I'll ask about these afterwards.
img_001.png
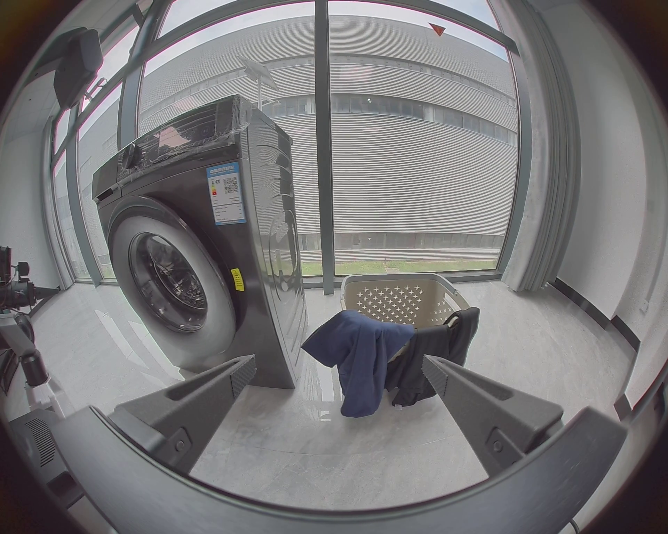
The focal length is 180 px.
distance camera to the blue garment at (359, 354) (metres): 0.39
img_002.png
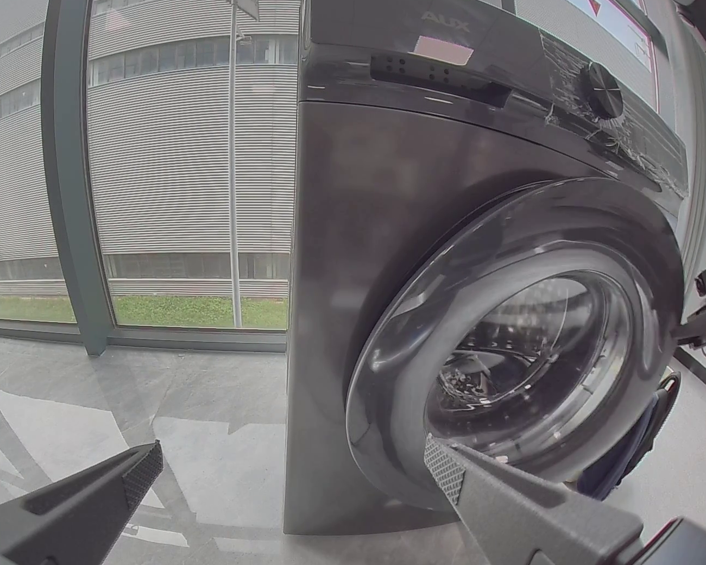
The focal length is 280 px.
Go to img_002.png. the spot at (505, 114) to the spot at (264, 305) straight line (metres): 0.98
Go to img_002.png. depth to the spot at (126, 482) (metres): 0.06
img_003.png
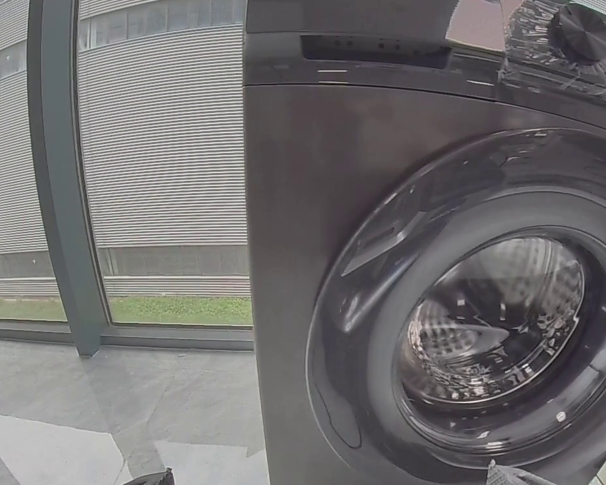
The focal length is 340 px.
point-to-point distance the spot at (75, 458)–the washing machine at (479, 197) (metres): 0.99
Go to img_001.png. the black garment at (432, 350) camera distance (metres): 0.41
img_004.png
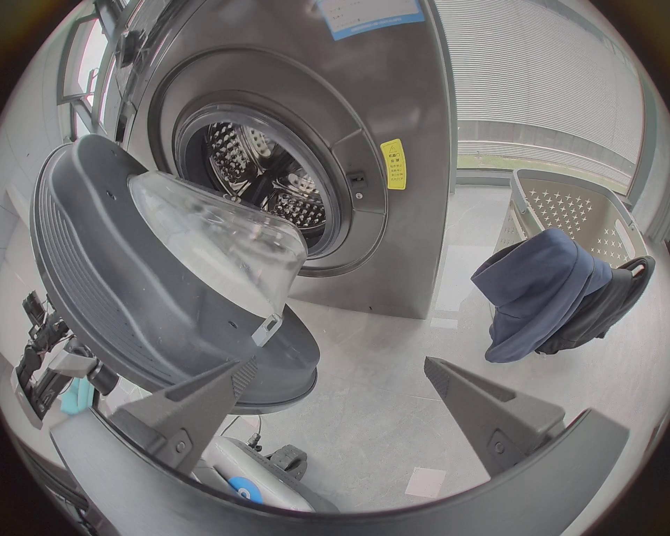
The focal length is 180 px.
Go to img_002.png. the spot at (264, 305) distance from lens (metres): 1.04
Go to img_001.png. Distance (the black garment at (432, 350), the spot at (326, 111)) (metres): 1.04
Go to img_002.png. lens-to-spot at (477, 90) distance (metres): 0.20
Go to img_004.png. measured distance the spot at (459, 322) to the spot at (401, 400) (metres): 0.27
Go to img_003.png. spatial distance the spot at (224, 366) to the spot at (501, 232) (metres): 0.97
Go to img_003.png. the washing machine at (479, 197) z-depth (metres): 0.26
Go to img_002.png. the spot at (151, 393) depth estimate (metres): 0.71
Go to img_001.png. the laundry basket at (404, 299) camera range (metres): 0.67
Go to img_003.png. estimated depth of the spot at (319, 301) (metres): 0.29
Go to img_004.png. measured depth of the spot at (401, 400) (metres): 0.40
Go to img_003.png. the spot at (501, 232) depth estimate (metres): 0.28
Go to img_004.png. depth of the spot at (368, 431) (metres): 0.38
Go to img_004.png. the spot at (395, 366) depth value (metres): 0.46
